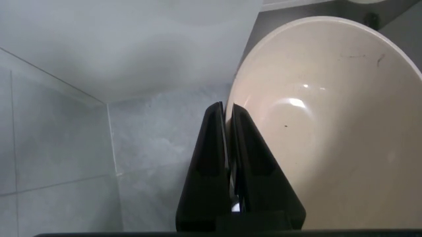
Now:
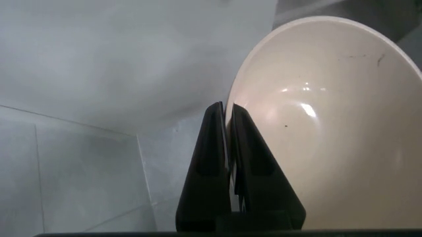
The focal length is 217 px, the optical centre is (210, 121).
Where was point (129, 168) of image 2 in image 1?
[98, 136]
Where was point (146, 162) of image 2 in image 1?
[114, 133]
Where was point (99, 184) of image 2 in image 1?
[70, 145]
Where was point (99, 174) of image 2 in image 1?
[70, 135]
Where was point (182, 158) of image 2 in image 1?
[152, 132]
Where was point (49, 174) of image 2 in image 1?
[22, 125]
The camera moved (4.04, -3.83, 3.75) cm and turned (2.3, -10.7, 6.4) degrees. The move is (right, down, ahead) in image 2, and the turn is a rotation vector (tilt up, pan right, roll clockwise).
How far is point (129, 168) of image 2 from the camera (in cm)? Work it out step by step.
In image 1: (98, 136)
Lens distortion: small
With the camera's turn undone = (98, 136) rotated by (-2.3, 10.7, -6.4) degrees = (147, 153)
Shift in x = 147 - 129 = 18 px
Pixels from centre = 147 - 210 = -63 px
Depth = (focal length * move right - pixels from centre * move ahead) / shift = (217 * 4.04 - (-63) * 3.75) / 18 = (876.68 - (-236.25)) / 18 = 1112.93 / 18 = 61.8 cm
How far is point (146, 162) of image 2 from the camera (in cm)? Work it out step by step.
In image 1: (114, 133)
Lens distortion: small
With the camera's turn undone = (114, 133) rotated by (-2.3, 10.7, -6.4) degrees = (161, 149)
Shift in x = 161 - 146 = 15 px
Pixels from centre = 161 - 210 = -49 px
Depth = (focal length * move right - pixels from centre * move ahead) / shift = (217 * 4.04 - (-49) * 3.75) / 15 = (876.68 - (-183.75)) / 15 = 1060.43 / 15 = 70.7 cm
